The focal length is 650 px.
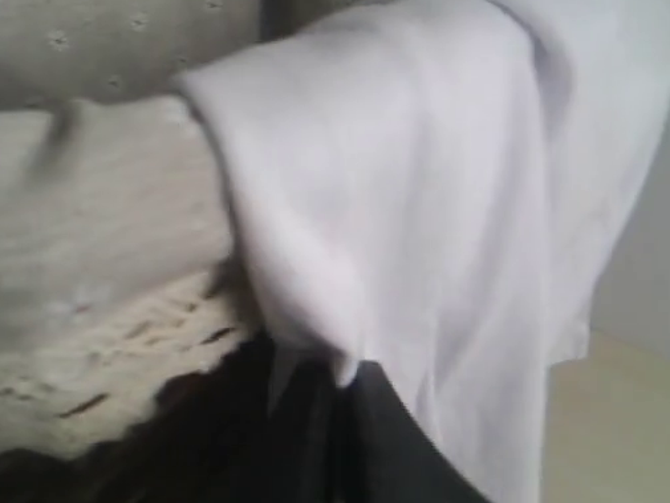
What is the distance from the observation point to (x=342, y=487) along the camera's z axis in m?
0.107

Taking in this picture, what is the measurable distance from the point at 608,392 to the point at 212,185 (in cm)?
54.5

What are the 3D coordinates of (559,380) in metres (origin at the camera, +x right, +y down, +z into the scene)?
(0.192, 0.110, 0.567)

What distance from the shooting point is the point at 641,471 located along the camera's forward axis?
1.635 feet

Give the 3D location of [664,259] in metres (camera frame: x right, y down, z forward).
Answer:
(0.272, 0.006, 0.546)

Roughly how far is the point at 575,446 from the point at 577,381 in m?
0.074

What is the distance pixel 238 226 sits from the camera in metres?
0.097

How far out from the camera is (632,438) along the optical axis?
524mm

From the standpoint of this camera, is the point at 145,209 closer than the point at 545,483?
Yes

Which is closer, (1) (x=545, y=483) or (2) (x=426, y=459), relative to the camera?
(2) (x=426, y=459)

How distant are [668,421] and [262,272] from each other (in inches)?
21.31

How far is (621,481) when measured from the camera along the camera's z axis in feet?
1.605

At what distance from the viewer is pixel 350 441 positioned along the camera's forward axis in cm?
9.7

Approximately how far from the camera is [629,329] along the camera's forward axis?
59.6 centimetres

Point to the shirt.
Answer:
(442,175)

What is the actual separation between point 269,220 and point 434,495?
4.4 centimetres

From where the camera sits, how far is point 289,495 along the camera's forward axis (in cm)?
7.5
